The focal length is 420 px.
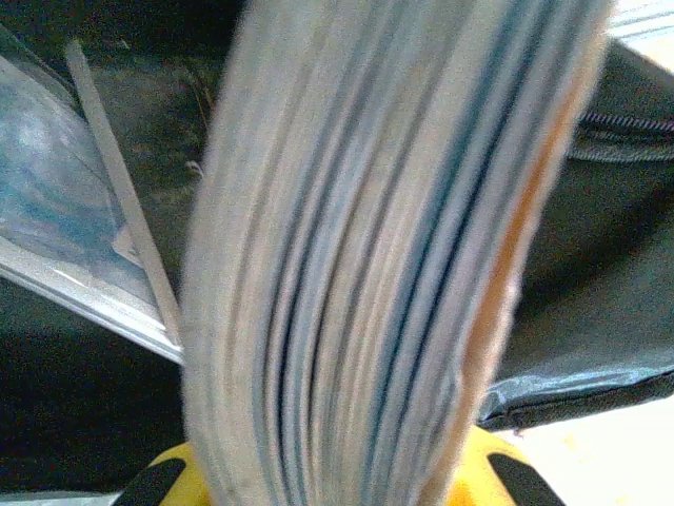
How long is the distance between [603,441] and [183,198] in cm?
66.2

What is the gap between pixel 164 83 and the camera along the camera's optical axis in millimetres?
201

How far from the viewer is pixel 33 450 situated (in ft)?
0.641

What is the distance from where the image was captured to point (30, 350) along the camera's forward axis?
19.7 centimetres

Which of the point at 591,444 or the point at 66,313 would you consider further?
the point at 591,444

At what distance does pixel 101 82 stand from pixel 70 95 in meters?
0.017

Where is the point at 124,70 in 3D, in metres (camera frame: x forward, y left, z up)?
(0.189, 0.095, 0.085)

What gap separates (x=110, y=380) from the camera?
0.218 meters

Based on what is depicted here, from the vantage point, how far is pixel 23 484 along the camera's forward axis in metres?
0.189

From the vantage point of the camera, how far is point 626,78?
0.148 meters

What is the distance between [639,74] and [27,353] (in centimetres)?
28.3

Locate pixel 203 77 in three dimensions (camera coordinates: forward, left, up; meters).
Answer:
(0.210, 0.065, 0.090)

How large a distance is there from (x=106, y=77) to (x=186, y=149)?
0.149ft

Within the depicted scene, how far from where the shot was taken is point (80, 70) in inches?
6.98

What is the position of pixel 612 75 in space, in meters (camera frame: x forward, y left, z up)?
(0.149, -0.102, 0.065)

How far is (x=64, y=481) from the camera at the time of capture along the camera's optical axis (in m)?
0.199

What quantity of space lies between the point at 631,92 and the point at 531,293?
0.092 metres

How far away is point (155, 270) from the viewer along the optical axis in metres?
0.210

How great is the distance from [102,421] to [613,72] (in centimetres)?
27.9
